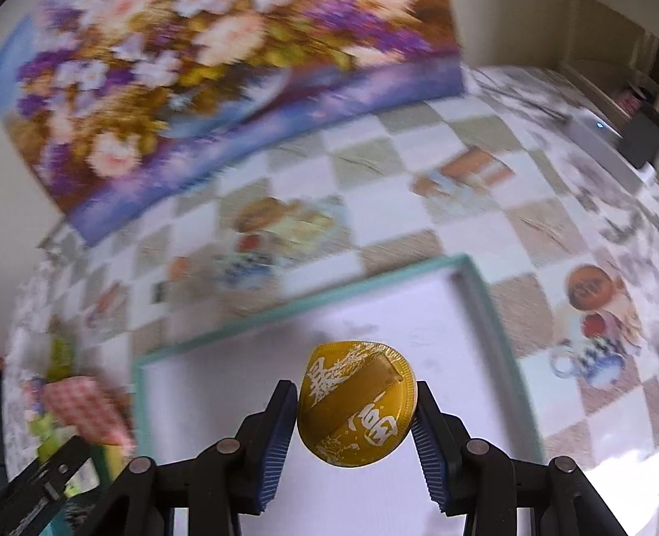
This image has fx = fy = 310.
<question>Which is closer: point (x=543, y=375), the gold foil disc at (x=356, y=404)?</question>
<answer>the gold foil disc at (x=356, y=404)</answer>
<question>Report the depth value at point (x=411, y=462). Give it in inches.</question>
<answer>approximately 6.6 in</answer>
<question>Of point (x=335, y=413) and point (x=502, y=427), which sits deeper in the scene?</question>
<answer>point (x=502, y=427)</answer>
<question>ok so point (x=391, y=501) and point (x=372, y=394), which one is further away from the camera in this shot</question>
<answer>point (x=391, y=501)</answer>
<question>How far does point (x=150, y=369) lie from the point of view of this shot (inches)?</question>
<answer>approximately 9.4 in</answer>
